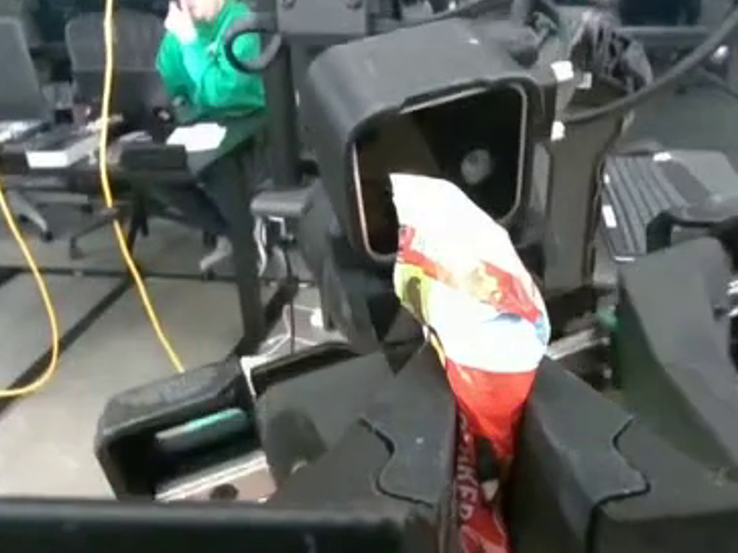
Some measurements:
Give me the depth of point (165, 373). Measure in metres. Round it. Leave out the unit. 2.32
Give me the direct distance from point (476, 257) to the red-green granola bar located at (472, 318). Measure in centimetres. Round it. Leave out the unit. 1
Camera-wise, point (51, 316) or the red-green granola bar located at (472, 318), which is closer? red-green granola bar located at (472, 318)
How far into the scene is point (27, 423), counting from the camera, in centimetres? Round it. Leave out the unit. 211
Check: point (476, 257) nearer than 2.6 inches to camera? no
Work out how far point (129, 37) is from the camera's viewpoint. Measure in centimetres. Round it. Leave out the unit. 299
